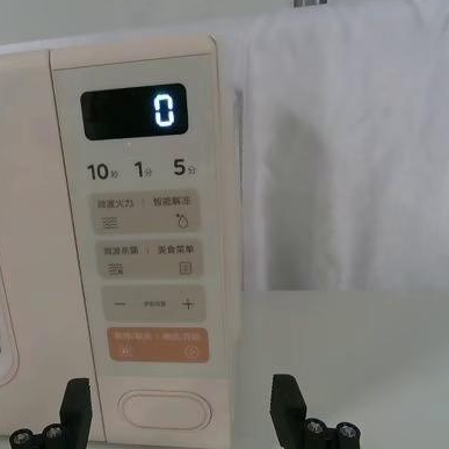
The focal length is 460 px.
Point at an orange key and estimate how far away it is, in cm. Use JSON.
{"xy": [160, 345], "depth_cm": 26.1}
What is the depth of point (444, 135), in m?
0.503
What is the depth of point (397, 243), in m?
0.552
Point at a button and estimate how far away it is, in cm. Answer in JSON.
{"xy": [165, 410], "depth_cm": 27.6}
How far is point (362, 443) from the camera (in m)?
0.292
